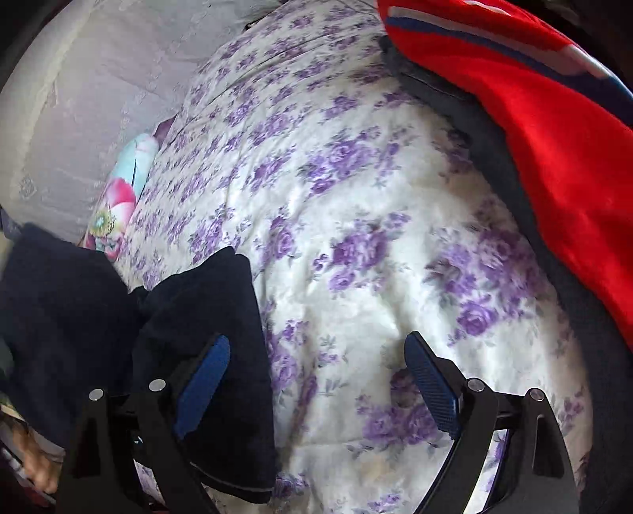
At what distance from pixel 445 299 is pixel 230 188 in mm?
252

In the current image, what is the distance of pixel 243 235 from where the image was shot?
0.217 m

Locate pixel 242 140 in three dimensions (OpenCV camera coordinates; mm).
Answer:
(-111, -188, 308)

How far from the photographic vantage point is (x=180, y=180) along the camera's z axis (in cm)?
39.5

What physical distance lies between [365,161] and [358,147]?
2.2 cm

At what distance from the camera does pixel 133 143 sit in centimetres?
53.9

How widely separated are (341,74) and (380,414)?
37.4 cm

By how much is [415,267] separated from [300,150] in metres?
0.170

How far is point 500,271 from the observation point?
10.0 cm

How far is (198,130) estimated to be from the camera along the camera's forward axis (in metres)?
0.470

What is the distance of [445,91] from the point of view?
0.131 metres

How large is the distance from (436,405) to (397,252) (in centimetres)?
8.7

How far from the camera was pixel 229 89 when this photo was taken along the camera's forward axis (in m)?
0.427

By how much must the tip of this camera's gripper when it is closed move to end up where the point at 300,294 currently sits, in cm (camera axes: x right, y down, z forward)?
(-1.3, -2.0, 3.3)

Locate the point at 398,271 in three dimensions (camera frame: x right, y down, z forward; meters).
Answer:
(0.044, 0.001, 0.132)

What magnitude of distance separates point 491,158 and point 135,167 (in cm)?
79.8

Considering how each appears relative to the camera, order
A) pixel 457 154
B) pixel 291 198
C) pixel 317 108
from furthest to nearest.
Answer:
pixel 317 108
pixel 291 198
pixel 457 154

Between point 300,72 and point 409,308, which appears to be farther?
point 300,72

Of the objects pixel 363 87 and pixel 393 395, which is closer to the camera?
pixel 393 395

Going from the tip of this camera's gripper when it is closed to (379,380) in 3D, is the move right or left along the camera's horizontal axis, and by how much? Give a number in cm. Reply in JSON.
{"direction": "right", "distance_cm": 3.0}

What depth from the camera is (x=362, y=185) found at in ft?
0.547

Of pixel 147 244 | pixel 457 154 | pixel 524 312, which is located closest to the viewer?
pixel 524 312

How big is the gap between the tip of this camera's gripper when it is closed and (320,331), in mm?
15

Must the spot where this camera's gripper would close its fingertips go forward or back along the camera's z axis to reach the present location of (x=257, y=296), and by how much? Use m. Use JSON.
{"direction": "forward", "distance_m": 0.053}

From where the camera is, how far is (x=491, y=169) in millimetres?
110

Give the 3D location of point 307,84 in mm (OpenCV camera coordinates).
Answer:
(-17, -278, 288)

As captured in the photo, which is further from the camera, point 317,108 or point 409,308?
point 317,108
